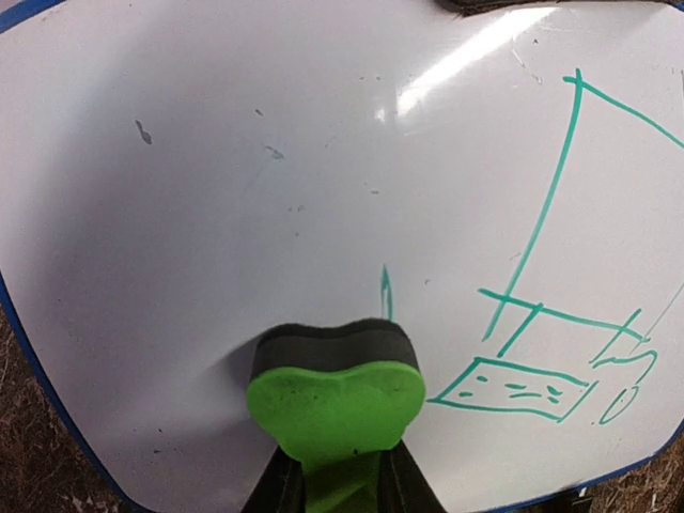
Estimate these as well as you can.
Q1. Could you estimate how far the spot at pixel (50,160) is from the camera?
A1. 7.0 centimetres.

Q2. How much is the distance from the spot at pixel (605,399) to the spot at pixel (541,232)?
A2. 8.3 centimetres.

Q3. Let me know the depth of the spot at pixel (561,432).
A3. 11.0 centimetres.

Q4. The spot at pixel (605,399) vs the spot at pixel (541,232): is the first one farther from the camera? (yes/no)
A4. Yes.

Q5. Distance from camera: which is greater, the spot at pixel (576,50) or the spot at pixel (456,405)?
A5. The spot at pixel (456,405).

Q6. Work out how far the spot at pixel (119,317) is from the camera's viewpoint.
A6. 8.8 centimetres.

